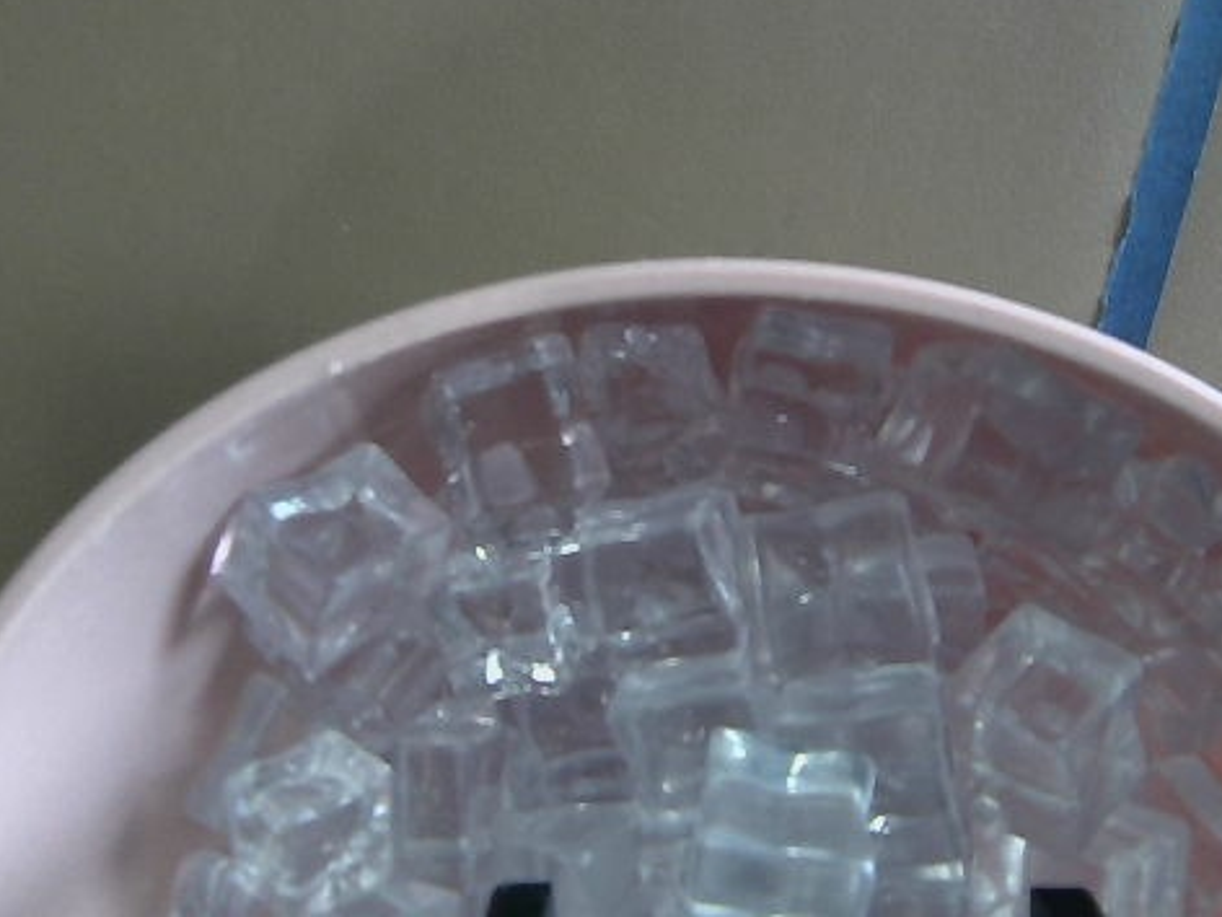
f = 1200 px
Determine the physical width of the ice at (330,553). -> The ice at (330,553): about 3.0 cm.
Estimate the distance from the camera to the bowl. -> About 16.1 cm from the camera.
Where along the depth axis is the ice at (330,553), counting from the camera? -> Somewhere near 17.0 cm.
